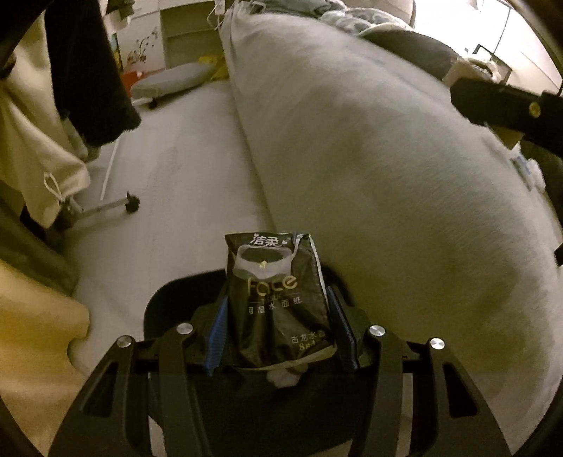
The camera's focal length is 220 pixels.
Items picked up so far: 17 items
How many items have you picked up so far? 17 items
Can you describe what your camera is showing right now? My black gripper is holding a dark, shiny packet above a round black bin on a pale floor, beside a large piece of furniture covered in grey fabric.
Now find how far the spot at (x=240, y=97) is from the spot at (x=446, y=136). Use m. Roughly 0.660 m
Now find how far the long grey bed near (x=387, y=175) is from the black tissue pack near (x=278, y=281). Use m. Roughly 0.118 m
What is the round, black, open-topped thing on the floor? A bin
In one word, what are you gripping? Packet
